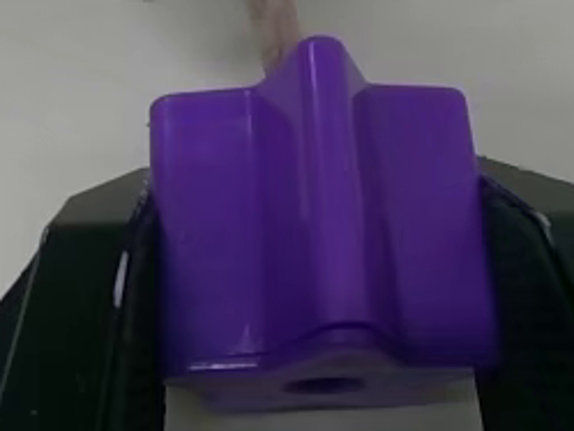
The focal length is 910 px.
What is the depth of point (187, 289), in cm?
7.9
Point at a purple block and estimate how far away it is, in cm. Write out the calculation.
Pixel: (312, 190)
Edges: (162, 232), (477, 214)
Apparent size = sqrt((477 - 162)^2 + (232 - 214)^2) = 316 px
Physical size ≈ 2.9 cm
Distance = focal length * physical size / apparent size = 910 * 2.9 / 316 = 8.4 cm
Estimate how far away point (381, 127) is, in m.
0.085
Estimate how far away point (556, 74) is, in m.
0.112
